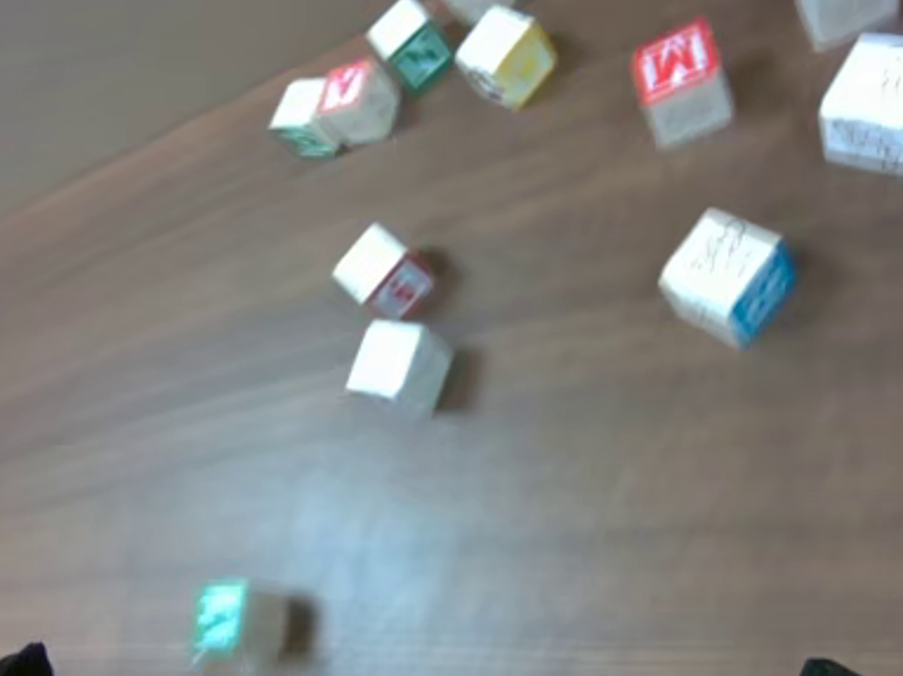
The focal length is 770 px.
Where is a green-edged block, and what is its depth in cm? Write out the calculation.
Position in the image: (420, 62)
Edge pixels: (401, 76), (445, 40)
Apparent span = √((445 − 401)² + (76 − 40)²) = 57 px
Real span ≈ 3.0 cm
Depth = focal length × real span / apparent span = 770 × 3.0 / 57 = 40.5 cm
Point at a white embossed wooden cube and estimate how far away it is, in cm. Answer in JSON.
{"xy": [677, 64], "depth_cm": 30.4}
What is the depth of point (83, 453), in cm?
48.9
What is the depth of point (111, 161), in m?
0.596
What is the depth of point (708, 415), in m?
0.283
